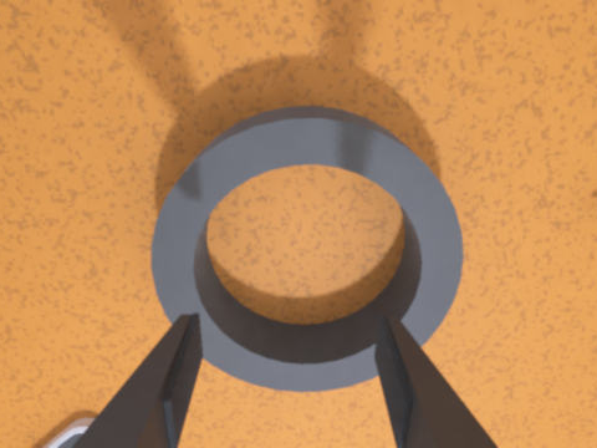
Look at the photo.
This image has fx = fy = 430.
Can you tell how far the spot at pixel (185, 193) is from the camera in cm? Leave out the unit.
13.1
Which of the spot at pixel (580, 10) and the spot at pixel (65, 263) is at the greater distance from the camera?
spot at pixel (65, 263)
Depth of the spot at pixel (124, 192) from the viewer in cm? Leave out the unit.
15.6
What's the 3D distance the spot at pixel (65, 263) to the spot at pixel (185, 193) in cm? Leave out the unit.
7.1
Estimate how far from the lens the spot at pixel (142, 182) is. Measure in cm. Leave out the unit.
15.4
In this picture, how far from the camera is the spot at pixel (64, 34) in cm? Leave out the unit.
13.5
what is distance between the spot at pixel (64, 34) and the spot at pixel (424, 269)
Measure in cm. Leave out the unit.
13.8
